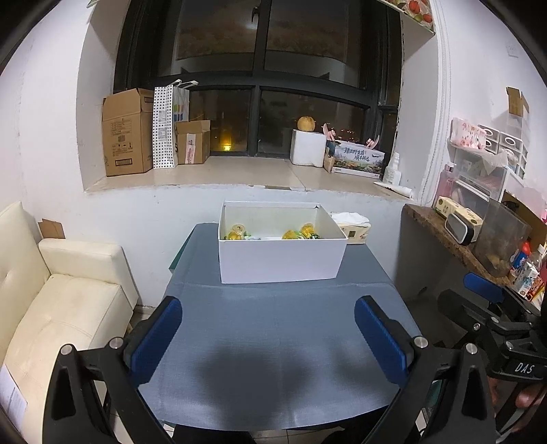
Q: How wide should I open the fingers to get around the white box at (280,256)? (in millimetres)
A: 280 millimetres
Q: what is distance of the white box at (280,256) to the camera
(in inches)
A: 17.5 inches
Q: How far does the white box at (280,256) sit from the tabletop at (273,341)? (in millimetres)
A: 177 millimetres
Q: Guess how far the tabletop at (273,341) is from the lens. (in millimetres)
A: 351 millimetres
